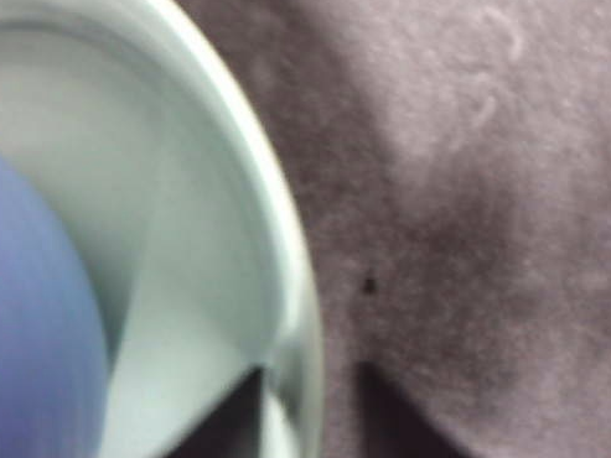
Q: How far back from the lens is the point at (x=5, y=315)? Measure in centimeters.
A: about 9 centimetres
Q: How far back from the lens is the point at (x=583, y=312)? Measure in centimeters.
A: about 11 centimetres
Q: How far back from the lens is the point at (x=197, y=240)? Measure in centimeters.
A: about 13 centimetres
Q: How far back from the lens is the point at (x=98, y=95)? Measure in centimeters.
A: about 14 centimetres
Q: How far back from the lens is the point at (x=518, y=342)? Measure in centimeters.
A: about 11 centimetres
